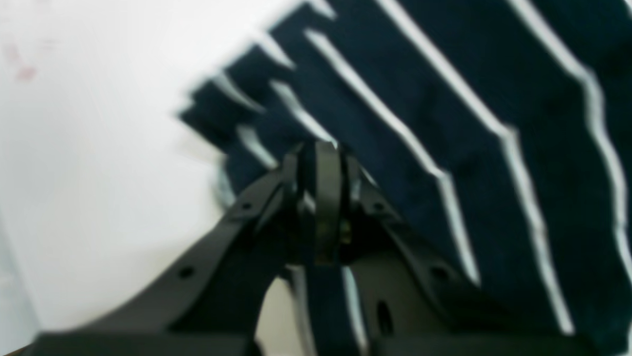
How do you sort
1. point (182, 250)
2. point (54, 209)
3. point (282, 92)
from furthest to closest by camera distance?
point (54, 209), point (182, 250), point (282, 92)

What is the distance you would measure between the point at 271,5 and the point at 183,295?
0.468 feet

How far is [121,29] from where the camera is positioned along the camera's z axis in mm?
201

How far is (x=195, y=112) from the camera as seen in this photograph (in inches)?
6.55

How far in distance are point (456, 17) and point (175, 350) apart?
5.28 inches

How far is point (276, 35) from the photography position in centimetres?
14.6

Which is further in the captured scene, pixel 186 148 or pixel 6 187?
pixel 6 187

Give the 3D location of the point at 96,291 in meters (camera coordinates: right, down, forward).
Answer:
(-0.207, 0.107, 0.268)

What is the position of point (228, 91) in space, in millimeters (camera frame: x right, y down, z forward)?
(-48, -48, 158)

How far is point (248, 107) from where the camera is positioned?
0.511 ft

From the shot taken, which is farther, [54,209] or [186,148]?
[54,209]

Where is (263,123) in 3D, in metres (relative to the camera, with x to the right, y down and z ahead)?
(-0.028, -0.029, 0.153)

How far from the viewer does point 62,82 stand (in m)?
0.244

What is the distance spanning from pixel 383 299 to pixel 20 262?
1.526ft

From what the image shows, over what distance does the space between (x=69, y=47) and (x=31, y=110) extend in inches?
3.79

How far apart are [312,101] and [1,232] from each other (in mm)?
465

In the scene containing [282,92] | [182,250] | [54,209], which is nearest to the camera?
[282,92]

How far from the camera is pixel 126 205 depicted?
22.5 centimetres

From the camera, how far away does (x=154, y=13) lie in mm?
185

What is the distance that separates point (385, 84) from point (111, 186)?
9.02 inches

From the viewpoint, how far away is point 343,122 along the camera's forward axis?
0.138 m

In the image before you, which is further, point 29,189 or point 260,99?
point 29,189

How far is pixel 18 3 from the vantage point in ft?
0.863
